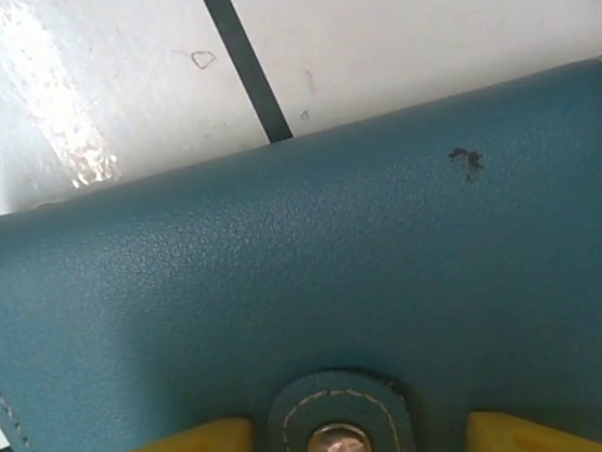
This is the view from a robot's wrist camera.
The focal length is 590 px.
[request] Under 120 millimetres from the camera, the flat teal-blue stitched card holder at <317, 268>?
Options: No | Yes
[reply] Yes
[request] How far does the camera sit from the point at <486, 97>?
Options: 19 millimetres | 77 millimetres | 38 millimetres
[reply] 77 millimetres
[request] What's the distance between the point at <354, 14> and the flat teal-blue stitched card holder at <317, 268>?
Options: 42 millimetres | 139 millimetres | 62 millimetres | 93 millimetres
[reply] 42 millimetres
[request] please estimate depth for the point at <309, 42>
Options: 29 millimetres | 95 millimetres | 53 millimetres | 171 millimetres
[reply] 95 millimetres
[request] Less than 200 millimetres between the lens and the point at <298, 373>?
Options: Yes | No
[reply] Yes
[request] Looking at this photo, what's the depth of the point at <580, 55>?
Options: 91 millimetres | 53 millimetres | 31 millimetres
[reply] 91 millimetres
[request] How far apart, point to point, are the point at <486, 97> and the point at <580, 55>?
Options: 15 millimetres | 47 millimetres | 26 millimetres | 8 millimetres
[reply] 26 millimetres
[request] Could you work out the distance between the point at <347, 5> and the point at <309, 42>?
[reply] 8 millimetres
